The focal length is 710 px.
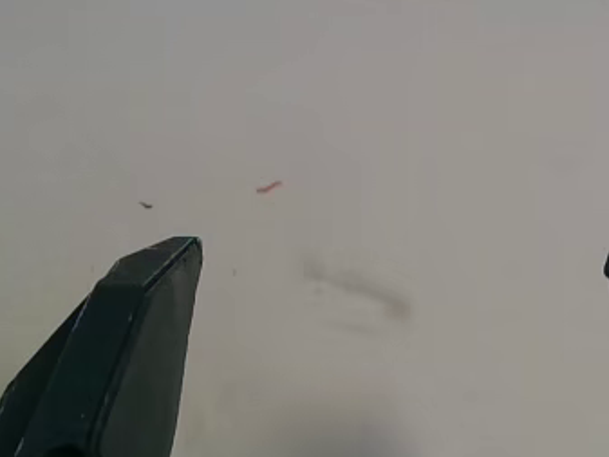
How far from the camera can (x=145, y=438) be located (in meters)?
0.095

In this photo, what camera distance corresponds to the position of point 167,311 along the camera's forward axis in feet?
0.346

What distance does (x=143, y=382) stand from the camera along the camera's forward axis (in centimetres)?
9.5

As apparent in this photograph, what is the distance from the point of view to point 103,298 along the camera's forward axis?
3.77 inches

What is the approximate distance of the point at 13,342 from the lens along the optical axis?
0.173 metres

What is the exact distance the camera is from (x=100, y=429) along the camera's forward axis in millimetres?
79

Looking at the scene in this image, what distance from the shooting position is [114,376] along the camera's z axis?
85mm

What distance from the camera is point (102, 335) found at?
9.0 centimetres
